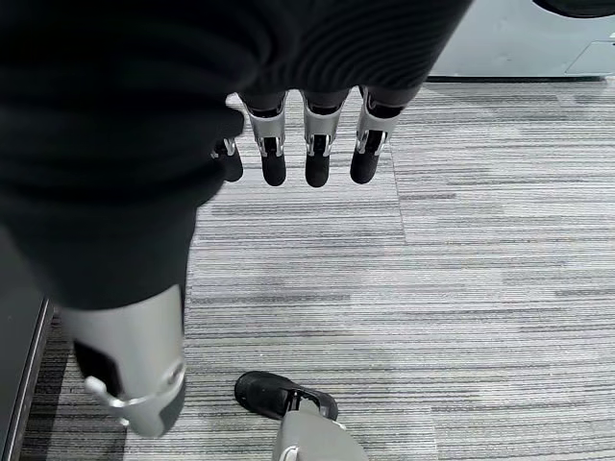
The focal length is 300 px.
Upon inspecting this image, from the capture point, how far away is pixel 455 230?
25.71 inches

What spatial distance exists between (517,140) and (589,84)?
1.020ft

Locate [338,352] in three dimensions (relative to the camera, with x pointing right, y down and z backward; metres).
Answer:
(0.088, 0.202, -0.569)

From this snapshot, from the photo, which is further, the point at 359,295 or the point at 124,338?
the point at 359,295

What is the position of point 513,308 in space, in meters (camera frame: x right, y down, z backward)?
(0.434, 0.124, -0.593)

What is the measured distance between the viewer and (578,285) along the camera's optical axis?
0.61m

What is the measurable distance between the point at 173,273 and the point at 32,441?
0.71m

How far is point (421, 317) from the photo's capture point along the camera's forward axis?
1.932 feet

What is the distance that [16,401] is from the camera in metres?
0.33

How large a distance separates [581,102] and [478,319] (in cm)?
67.2

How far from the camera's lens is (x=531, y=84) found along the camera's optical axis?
0.80 m

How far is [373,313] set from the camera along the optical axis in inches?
23.36

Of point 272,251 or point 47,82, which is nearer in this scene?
point 47,82

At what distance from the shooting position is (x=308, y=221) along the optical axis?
2.188 ft

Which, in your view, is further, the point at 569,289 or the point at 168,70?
the point at 569,289

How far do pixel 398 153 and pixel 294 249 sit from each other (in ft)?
1.15

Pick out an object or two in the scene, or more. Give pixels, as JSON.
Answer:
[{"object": "floor", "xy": [479, 268]}]

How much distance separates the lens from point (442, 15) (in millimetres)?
68
